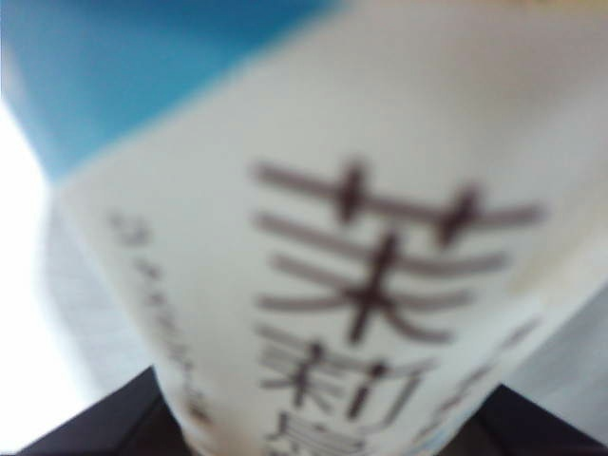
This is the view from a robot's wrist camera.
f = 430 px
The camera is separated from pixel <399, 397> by 5 cm.
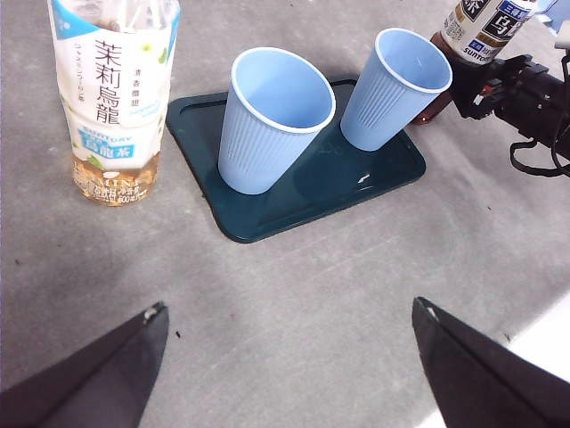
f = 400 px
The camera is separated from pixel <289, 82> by 34 cm.
